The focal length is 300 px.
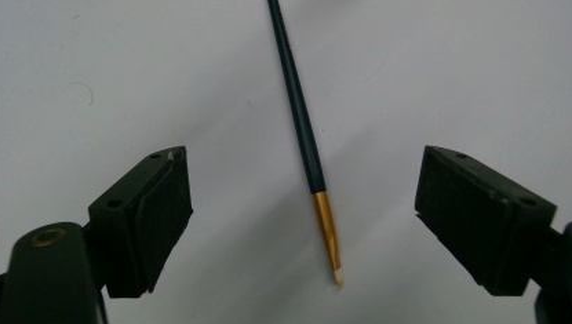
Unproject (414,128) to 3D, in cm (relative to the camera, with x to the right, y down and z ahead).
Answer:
(6.3, -1.6, 14.7)

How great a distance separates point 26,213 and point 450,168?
0.187m

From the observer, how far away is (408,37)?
153 millimetres

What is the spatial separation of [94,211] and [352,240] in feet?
0.357

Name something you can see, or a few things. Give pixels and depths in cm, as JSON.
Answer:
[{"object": "paintbrush", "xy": [302, 127], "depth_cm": 14.6}]

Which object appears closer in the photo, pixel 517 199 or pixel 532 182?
pixel 517 199

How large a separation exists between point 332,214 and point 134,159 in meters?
0.102

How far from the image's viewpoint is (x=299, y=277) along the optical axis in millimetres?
139

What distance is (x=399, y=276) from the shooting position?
0.138 meters

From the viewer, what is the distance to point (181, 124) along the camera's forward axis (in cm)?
15.1

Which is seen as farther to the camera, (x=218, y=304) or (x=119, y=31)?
(x=119, y=31)

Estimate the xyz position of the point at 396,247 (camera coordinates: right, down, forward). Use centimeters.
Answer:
(5.2, 4.0, 14.0)

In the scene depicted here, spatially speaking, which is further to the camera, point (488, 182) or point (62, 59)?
point (62, 59)

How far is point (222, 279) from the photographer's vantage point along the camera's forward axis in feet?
0.460

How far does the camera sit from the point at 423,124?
0.483ft

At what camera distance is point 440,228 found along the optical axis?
0.297ft

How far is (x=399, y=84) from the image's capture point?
150 millimetres

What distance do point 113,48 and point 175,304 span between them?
0.134m
